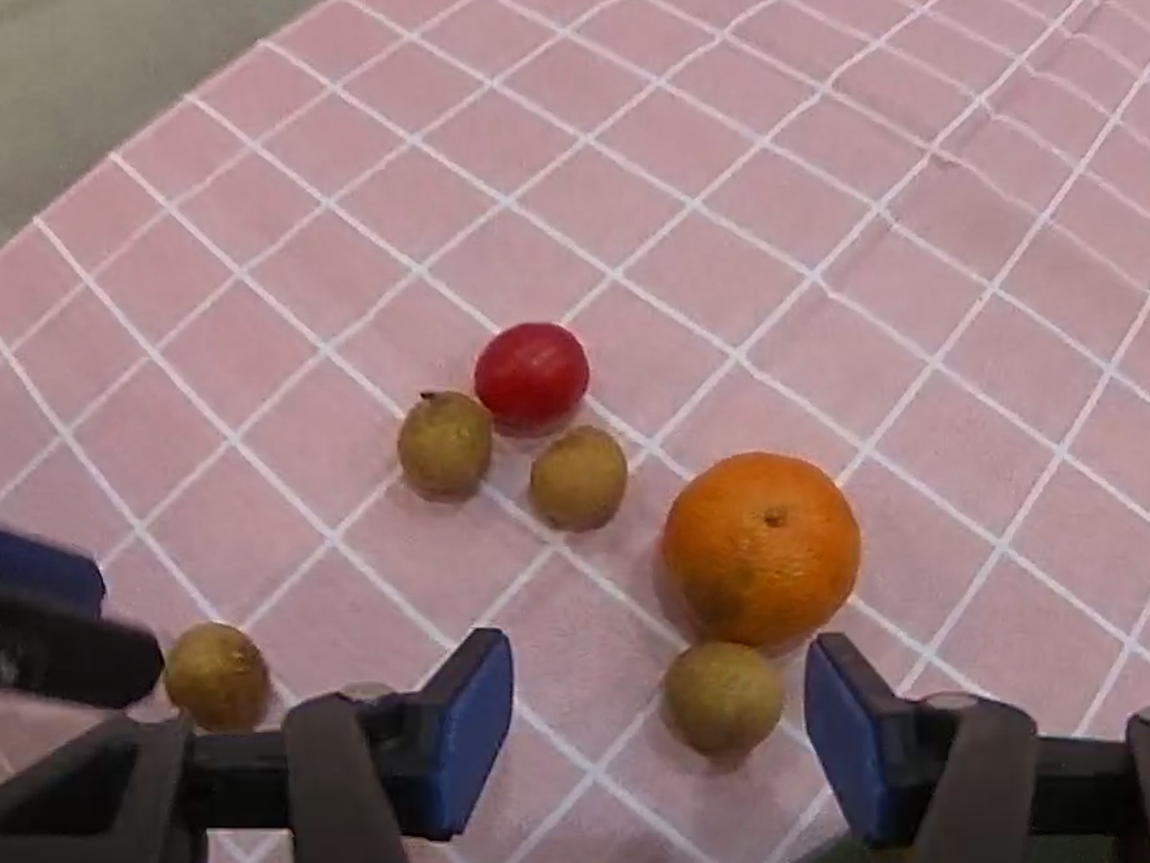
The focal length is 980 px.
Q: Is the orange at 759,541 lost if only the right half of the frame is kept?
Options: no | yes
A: no
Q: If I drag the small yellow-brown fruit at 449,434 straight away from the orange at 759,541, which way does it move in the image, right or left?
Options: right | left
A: left
